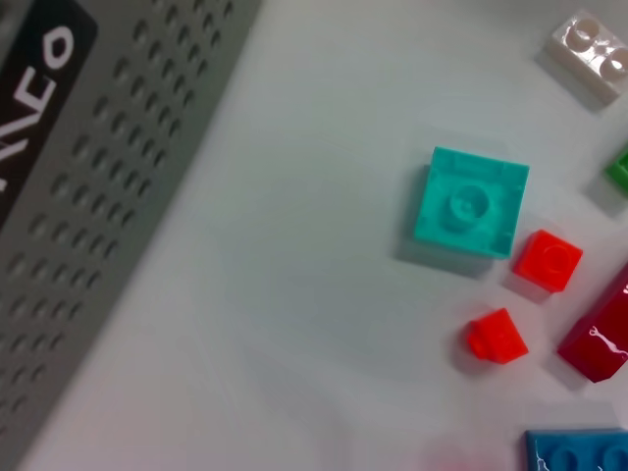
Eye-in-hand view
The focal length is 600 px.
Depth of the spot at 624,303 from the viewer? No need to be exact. 0.19 meters.
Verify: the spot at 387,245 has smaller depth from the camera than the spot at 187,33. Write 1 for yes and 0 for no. 0
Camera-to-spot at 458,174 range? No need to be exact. 0.20 meters.
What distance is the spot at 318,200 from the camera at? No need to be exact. 0.21 meters.
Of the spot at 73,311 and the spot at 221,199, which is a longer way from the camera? The spot at 221,199.
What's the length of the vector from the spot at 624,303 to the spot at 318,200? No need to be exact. 0.11 meters.
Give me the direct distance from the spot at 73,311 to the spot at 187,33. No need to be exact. 0.09 meters.
